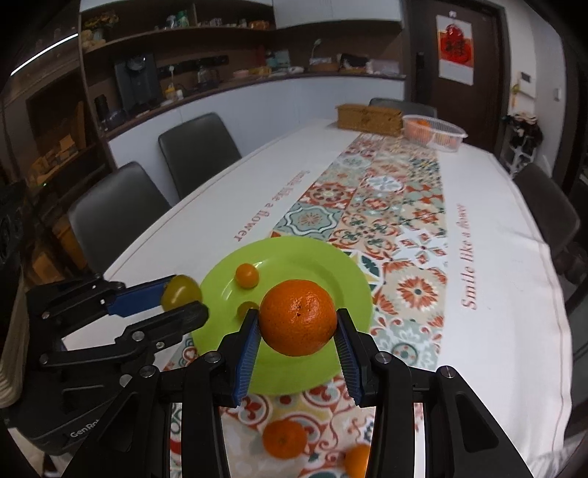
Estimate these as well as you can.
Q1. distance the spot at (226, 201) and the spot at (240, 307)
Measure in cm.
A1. 30.4cm

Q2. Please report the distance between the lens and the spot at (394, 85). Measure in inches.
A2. 48.4in

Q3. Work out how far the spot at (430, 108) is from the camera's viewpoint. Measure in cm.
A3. 81.6cm

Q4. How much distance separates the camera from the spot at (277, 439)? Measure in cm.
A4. 14.3cm

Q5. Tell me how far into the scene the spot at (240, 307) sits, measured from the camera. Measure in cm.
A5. 25.1cm

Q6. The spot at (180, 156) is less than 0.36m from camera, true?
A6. no

